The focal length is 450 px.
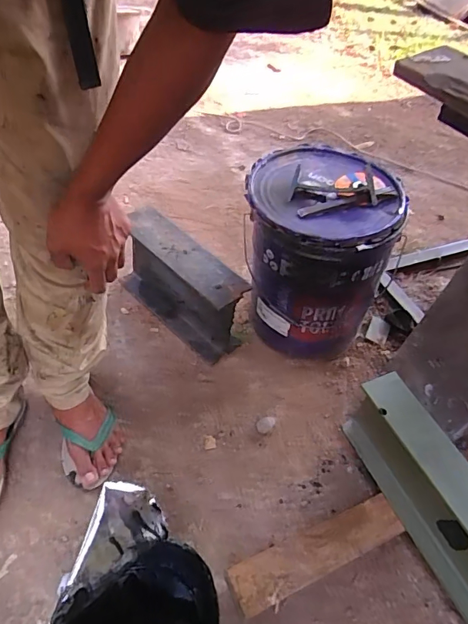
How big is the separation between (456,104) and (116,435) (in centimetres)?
77.3

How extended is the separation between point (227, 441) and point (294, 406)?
16.9cm

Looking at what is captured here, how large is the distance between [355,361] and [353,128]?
48.12 inches

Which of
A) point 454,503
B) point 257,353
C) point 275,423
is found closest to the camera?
point 454,503

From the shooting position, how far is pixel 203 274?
3.124ft

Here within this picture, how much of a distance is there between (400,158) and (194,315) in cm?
120.3

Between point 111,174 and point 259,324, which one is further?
point 259,324

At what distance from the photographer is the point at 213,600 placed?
0.569m

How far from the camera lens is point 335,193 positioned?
0.884 metres

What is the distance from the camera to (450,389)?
90.7 cm

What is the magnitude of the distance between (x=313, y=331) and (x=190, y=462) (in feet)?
1.198

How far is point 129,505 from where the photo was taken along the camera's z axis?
21.71 inches

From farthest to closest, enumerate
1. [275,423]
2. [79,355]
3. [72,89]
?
1. [275,423]
2. [79,355]
3. [72,89]

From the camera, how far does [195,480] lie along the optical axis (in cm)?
84.6

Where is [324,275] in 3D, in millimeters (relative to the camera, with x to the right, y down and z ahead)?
(167, -68, 833)

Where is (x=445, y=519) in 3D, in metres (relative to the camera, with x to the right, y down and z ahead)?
(0.355, 0.348, 0.758)

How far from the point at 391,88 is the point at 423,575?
237.1 centimetres

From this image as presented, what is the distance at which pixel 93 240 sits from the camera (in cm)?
55.3

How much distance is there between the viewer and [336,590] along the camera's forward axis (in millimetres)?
751

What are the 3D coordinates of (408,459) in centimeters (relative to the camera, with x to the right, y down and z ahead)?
(32.3, 27.4, 83.9)

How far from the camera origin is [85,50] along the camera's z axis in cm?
47.9

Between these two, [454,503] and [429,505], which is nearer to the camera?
[454,503]

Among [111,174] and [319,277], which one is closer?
[111,174]
